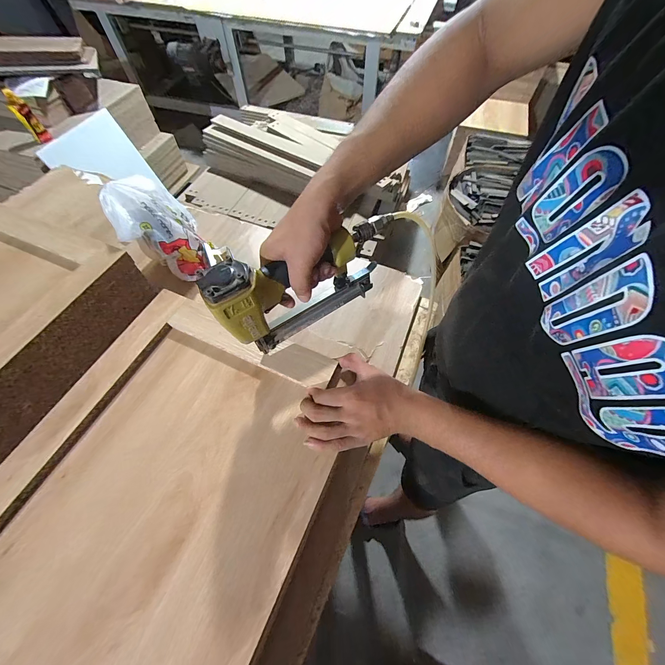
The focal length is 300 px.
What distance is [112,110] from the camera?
153.8 cm

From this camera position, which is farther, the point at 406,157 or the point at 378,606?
the point at 378,606

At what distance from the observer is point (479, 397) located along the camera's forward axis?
0.401 meters

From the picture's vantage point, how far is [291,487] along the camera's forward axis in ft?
1.297

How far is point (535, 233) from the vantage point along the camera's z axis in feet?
0.869

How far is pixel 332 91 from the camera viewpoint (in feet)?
6.954

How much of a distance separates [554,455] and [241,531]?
14.48 inches

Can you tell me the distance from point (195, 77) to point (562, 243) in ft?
8.924

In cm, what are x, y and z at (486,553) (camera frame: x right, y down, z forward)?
(60.8, 87.1, 116.5)

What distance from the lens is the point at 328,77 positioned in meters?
2.045

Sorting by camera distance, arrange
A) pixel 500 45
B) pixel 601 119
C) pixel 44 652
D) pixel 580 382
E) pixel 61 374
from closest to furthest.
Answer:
pixel 601 119 → pixel 580 382 → pixel 500 45 → pixel 44 652 → pixel 61 374

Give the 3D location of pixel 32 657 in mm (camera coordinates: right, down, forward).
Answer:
(-321, 348, 316)

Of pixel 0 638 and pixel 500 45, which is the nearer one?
pixel 500 45

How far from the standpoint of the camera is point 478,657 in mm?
999

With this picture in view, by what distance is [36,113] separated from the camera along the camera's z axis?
131.1 cm

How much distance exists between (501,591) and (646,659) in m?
0.434

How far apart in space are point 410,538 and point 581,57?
1367 millimetres

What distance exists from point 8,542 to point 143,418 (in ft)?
0.625

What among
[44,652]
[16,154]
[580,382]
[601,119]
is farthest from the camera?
[16,154]

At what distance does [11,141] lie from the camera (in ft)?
4.290

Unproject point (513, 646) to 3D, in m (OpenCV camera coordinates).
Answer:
(0.628, 1.087, 1.022)

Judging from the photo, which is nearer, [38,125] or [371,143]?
[371,143]

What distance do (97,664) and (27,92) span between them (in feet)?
6.637
